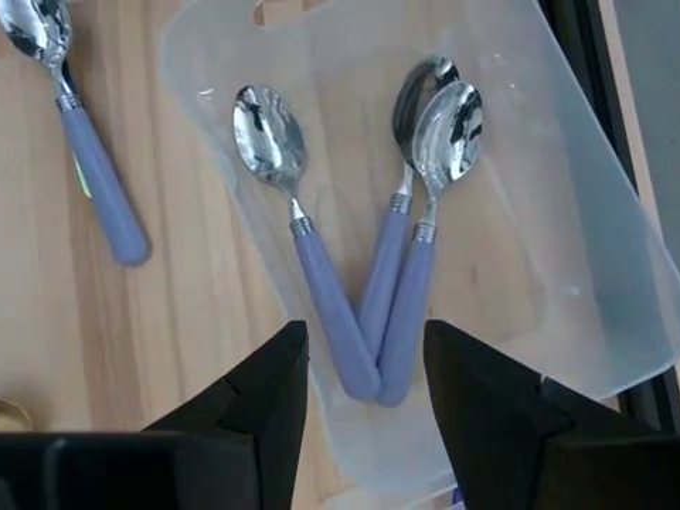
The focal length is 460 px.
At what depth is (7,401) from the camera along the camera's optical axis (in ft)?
0.72

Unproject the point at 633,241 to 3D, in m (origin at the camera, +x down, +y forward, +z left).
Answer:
(-0.007, 0.235, -0.150)

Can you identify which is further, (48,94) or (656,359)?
(48,94)

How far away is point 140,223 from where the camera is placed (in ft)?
0.80

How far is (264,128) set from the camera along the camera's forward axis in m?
0.23

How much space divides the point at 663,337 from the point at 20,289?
0.31 meters

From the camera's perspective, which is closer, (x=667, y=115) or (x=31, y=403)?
(x=31, y=403)

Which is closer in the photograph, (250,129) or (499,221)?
(250,129)

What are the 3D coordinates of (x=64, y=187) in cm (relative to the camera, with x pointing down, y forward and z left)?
(-3.7, 24.5, 15.1)

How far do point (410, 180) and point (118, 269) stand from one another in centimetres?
16.3

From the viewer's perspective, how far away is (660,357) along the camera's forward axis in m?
0.17

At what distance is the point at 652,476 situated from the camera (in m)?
0.04

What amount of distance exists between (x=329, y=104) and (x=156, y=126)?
0.316 feet

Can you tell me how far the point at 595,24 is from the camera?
0.805ft

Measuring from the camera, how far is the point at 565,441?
0.186 feet

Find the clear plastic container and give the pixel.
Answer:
(588,269)

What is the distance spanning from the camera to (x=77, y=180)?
0.805ft
